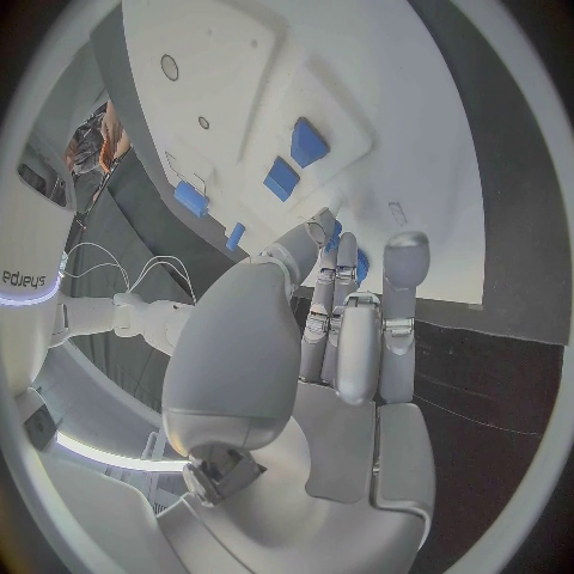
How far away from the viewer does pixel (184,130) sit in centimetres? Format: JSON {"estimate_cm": 12.2}
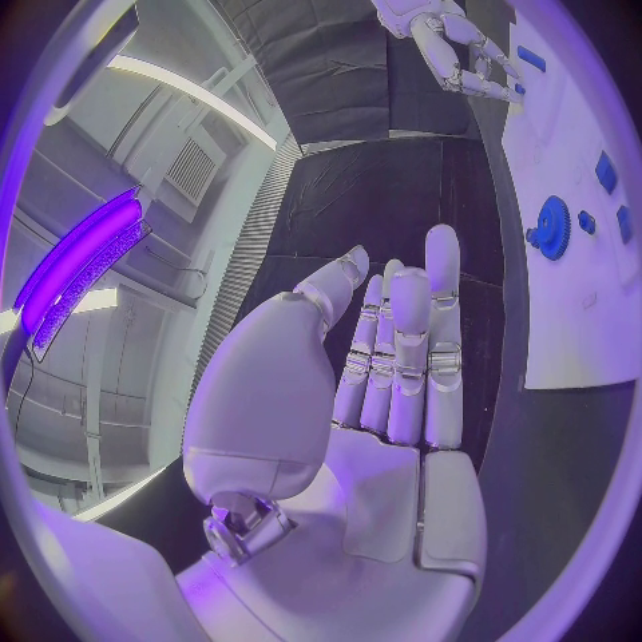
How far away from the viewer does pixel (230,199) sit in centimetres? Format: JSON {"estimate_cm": 159.2}
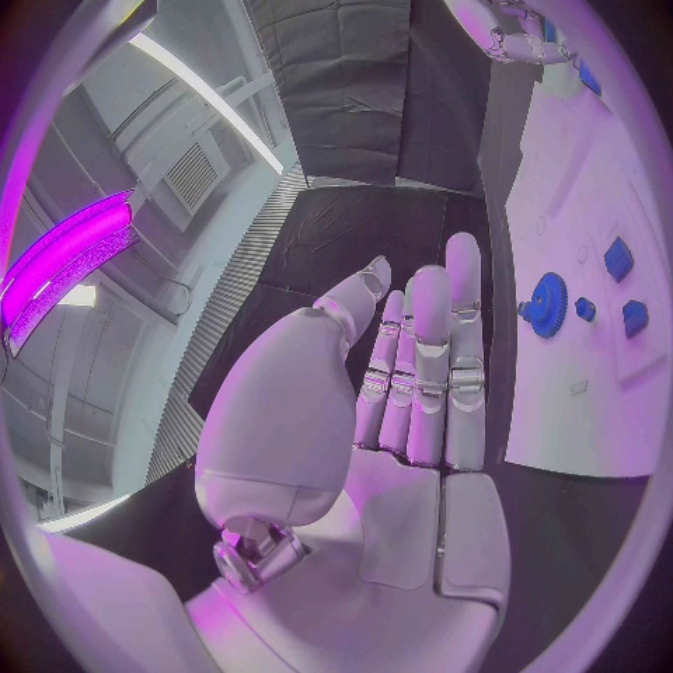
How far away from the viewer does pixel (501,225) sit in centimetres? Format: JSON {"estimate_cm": 28.4}
